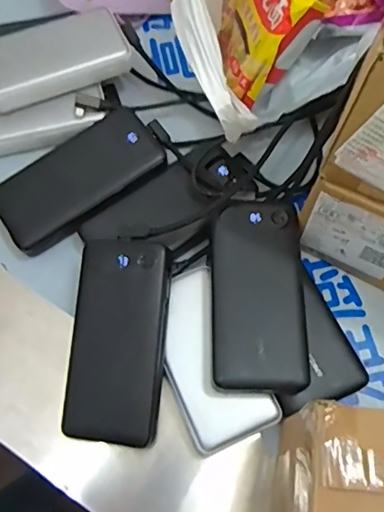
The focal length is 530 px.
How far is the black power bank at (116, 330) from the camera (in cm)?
41.8
